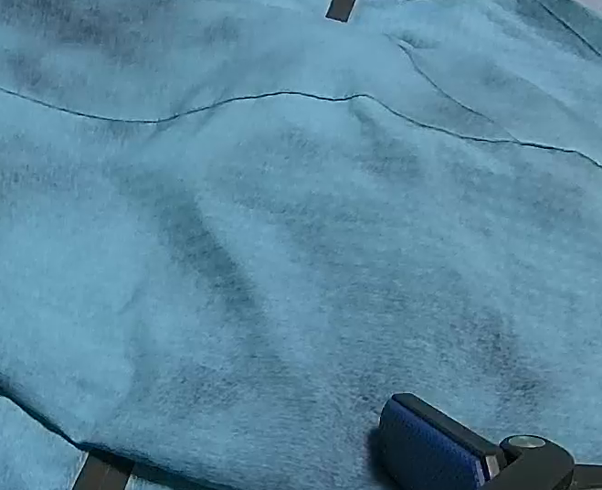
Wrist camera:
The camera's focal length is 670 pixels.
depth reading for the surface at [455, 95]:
24.8cm
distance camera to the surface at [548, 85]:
28.0cm
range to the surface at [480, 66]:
27.8cm
